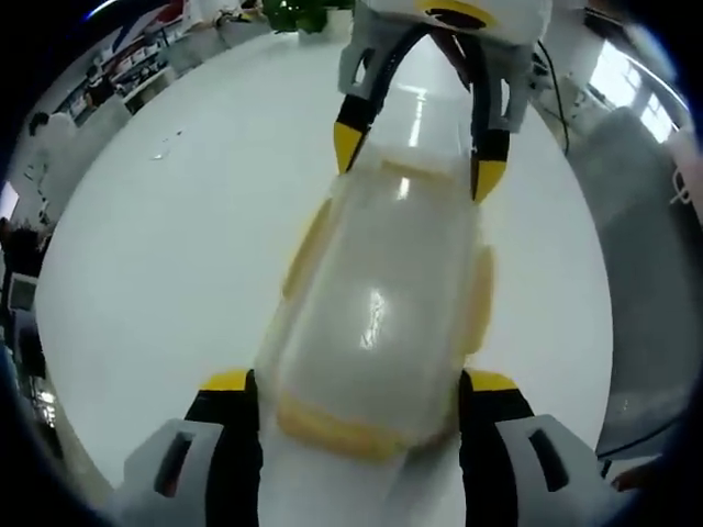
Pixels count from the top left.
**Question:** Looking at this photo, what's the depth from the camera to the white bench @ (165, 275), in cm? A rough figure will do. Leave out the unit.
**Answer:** 15

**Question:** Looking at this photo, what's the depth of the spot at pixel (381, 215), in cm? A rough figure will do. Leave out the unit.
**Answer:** 16

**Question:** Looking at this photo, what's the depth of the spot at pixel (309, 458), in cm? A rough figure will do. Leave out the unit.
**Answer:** 9

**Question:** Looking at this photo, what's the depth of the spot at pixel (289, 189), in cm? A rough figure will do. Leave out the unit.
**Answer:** 18

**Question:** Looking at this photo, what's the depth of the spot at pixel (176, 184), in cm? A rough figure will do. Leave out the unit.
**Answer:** 19

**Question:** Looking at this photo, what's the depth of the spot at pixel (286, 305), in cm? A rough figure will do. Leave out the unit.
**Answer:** 13

